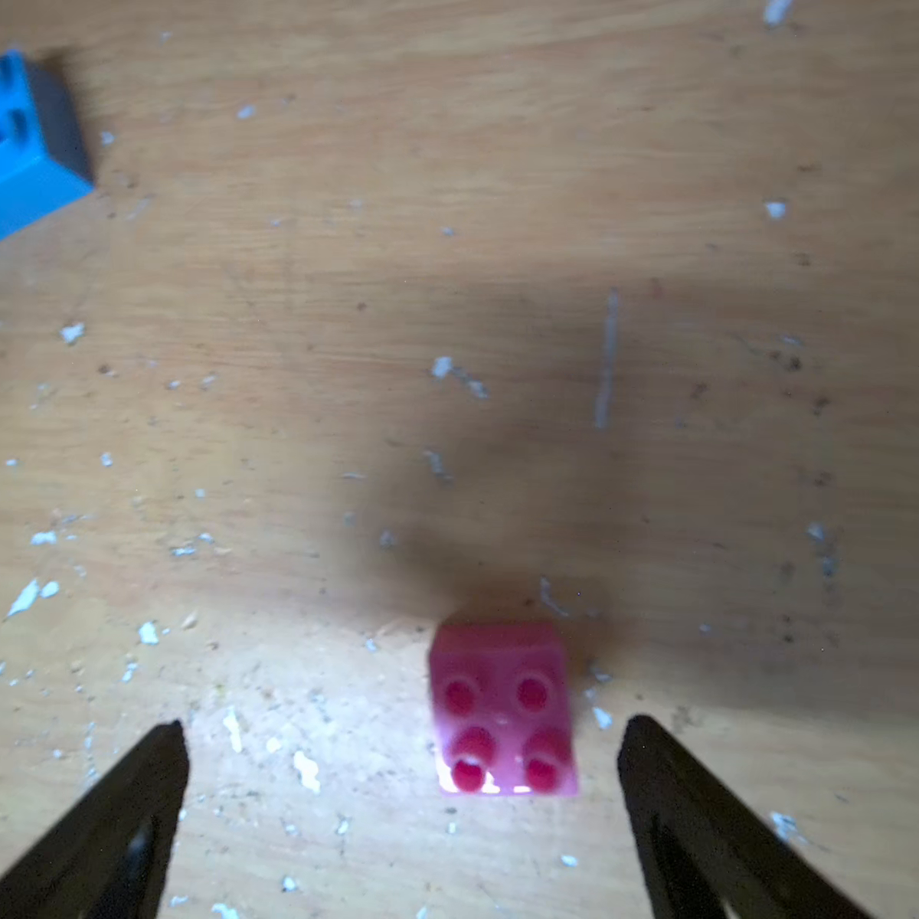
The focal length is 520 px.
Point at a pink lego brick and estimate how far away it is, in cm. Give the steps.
Position in the image: (500, 694)
Opposite edges: (434, 716), (568, 706)
Size in the image = √((568 − 434)² + (716 − 706)²) = 134 px
Physical size ≈ 3.0 cm
Depth = focal length × physical size ÷ size in the image = 520 × 3.0 ÷ 134 = 11.6 cm
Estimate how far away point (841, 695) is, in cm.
12.1
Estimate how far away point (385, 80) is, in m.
0.143
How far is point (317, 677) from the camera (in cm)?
14.6
